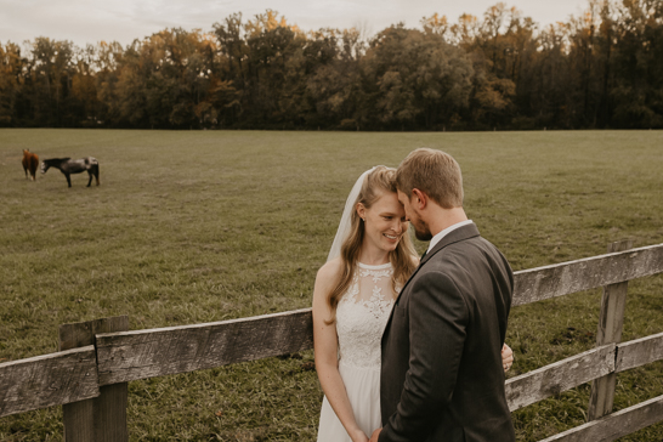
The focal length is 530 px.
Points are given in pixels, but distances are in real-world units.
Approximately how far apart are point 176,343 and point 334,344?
0.71 metres

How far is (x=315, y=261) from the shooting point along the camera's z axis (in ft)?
31.8

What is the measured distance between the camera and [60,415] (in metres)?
4.87

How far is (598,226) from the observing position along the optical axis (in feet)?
39.6

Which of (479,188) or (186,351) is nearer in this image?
(186,351)

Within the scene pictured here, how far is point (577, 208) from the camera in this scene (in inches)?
557

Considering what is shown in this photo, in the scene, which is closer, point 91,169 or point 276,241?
point 276,241

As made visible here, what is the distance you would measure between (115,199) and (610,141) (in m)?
32.4

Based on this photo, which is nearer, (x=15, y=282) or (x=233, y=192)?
(x=15, y=282)

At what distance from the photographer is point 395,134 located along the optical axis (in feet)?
181

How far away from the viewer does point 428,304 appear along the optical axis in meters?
1.72

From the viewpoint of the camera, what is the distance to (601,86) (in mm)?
70577

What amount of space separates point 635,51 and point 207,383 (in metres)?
76.3

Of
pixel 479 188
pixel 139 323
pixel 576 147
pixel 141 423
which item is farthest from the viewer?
pixel 576 147

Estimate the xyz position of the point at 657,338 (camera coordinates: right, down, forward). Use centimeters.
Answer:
(235, 84, 374)

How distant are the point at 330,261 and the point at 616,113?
245 ft

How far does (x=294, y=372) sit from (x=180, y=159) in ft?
86.3

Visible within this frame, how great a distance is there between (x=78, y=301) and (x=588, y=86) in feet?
254

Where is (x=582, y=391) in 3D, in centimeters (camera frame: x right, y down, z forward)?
(254, 172, 528)

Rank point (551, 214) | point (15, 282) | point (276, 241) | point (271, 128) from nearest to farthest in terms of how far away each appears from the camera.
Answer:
point (15, 282) < point (276, 241) < point (551, 214) < point (271, 128)

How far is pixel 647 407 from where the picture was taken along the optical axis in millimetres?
3816

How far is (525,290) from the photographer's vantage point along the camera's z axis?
10.1 feet

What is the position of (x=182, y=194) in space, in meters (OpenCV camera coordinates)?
(-4.98, -0.88, 17.82)
